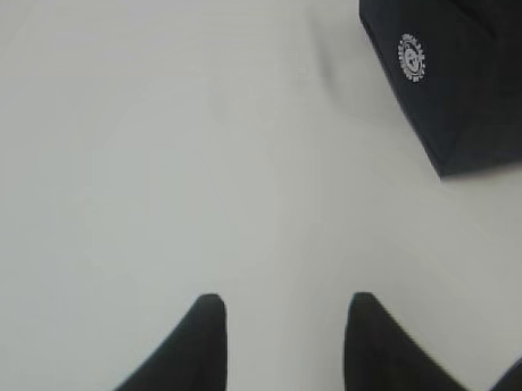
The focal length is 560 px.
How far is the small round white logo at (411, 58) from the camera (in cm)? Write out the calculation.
True span ≈ 3.4 cm
Opposite edges: (411, 34), (411, 80)
Span in the image = 80 - 34 = 46 px
Distance = focal length · true span / span in the image = 560 · 3.4 / 46 = 41.4 cm
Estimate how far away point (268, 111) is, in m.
0.48
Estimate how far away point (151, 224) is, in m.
0.42
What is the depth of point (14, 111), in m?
0.52
